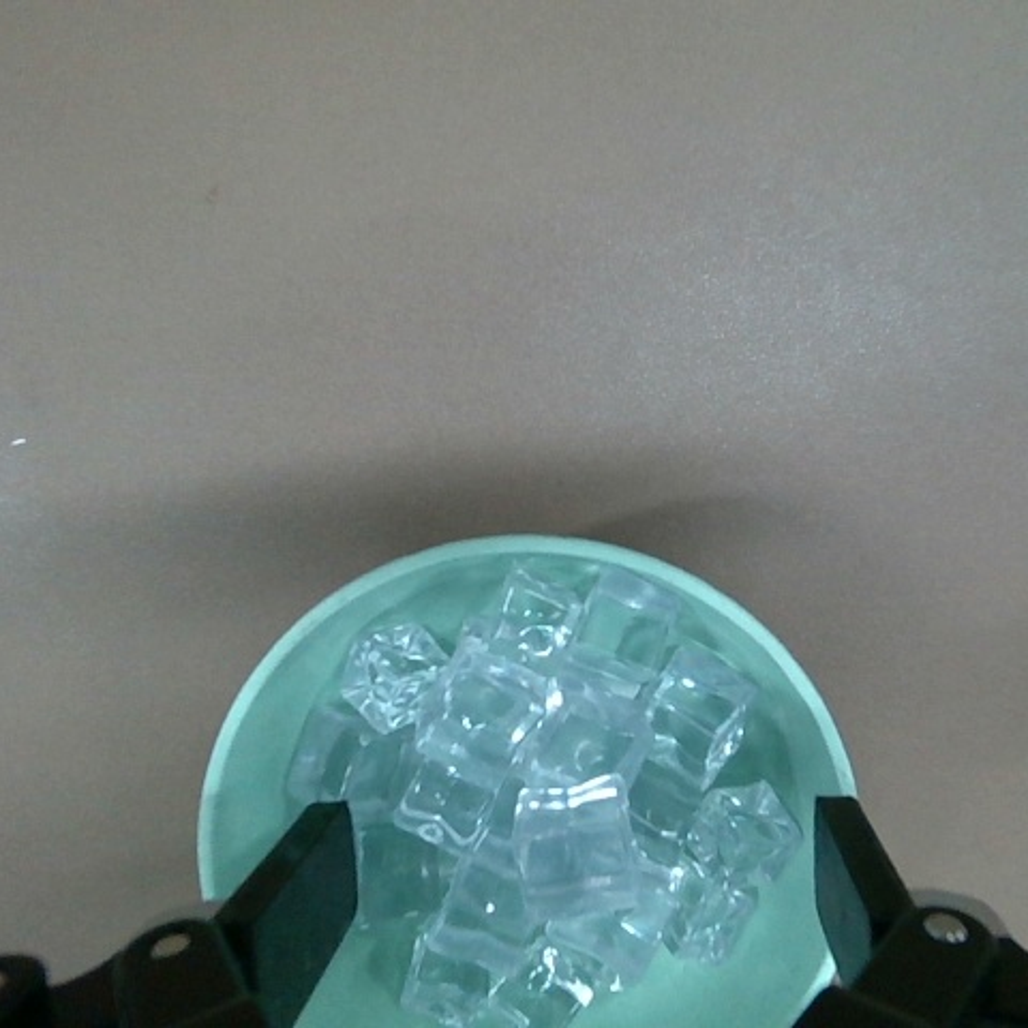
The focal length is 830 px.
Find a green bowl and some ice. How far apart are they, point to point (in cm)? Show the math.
Green bowl: at (778, 964), depth ≈ 18.3 cm
Ice: at (575, 840), depth ≈ 19.3 cm
Offset across the image ≈ 5.2 cm
Depth offset = 19.3 − 18.3 = 1.0 cm
Total distance = √(offset across the image² + depth offset²) = √(5.2² + 1.0²) = 5.3 cm
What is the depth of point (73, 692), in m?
0.217
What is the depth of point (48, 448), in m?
0.209
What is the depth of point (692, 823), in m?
0.193
